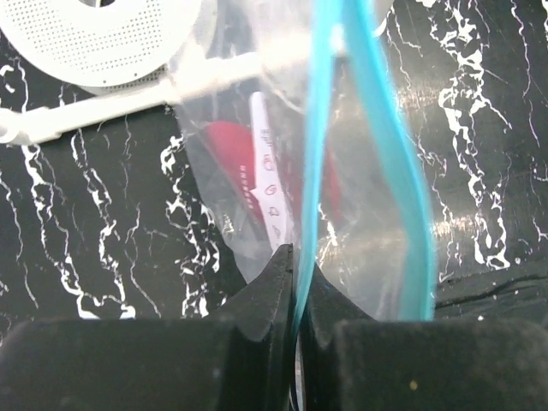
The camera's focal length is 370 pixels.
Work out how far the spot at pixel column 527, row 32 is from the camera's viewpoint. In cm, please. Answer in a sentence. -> The spot at pixel column 527, row 32 lies at roughly 39.2 centimeters from the camera.
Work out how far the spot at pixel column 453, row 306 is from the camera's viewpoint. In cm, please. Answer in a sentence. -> The spot at pixel column 453, row 306 lies at roughly 41.7 centimeters from the camera.
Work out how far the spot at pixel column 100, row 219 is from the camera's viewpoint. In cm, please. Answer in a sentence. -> The spot at pixel column 100, row 219 lies at roughly 43.1 centimeters from the camera.
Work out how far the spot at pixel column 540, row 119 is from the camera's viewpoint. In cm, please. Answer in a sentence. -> The spot at pixel column 540, row 119 lies at roughly 39.8 centimeters from the camera.
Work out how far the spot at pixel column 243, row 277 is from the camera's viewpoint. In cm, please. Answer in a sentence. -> The spot at pixel column 243, row 277 lies at roughly 42.7 centimeters from the camera.
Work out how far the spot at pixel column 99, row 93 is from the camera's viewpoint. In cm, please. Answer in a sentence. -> The spot at pixel column 99, row 93 lies at roughly 41.5 centimeters from the camera.
